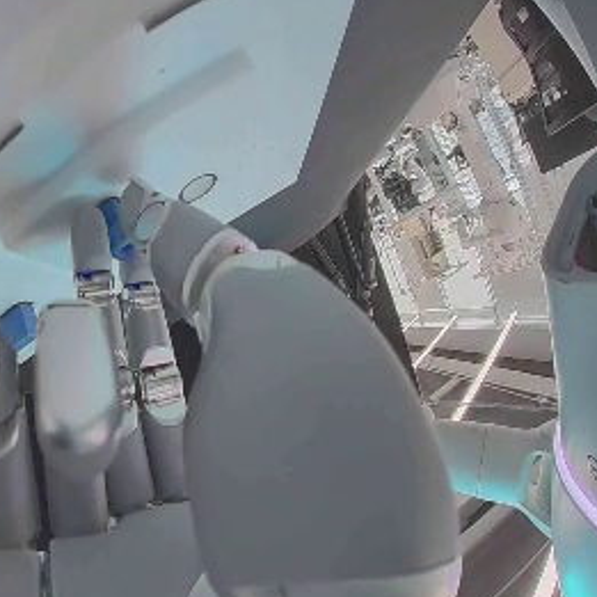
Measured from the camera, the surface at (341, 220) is 77cm away.
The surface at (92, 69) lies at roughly 6cm from the camera.
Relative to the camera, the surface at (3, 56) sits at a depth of 3cm.
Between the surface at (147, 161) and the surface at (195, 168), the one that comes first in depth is the surface at (147, 161).
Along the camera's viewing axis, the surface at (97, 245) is 10cm out.
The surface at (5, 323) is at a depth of 11cm.
